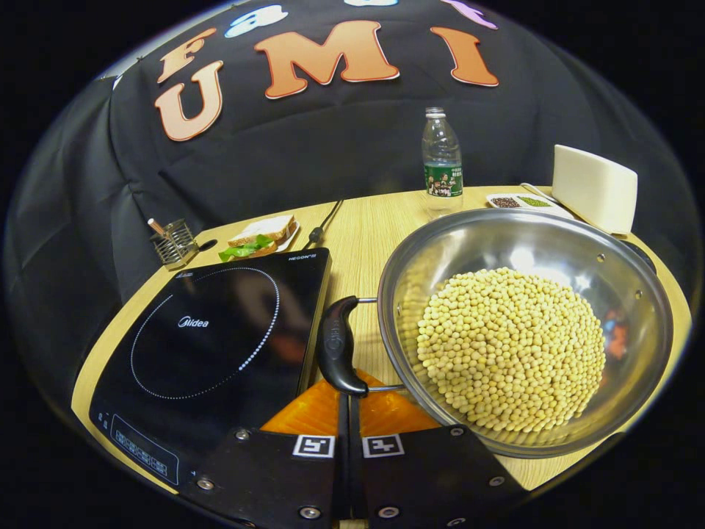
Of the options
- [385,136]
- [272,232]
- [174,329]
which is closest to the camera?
[174,329]

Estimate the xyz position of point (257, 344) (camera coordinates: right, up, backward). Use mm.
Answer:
(-74, -71, -163)

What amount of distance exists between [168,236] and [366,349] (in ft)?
1.529

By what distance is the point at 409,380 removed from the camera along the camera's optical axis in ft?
0.334

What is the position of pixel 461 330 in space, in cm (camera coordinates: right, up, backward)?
(9.5, -6.4, -18.1)

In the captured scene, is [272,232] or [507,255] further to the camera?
[272,232]

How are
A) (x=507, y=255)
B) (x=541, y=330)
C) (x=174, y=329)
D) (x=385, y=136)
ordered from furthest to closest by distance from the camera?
(x=385, y=136)
(x=507, y=255)
(x=174, y=329)
(x=541, y=330)

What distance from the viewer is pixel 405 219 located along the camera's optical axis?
42.5 centimetres

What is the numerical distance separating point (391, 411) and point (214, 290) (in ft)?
0.780

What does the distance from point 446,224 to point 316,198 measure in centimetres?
47.0

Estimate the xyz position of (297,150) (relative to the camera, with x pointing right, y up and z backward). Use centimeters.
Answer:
(-14.3, 34.0, -53.8)

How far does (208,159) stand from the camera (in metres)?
0.545

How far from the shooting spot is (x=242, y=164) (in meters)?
0.564

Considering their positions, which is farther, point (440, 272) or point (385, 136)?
point (385, 136)

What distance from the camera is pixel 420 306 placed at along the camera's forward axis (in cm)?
20.9

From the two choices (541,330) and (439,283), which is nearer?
(541,330)

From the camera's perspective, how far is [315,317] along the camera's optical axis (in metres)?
0.186

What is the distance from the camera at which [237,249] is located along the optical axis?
356 millimetres

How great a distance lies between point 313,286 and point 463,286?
15.4 cm

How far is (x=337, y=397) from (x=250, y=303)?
0.480ft

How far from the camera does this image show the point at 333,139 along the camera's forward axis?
514 millimetres

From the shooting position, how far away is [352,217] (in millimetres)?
470

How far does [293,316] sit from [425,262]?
5.34 inches
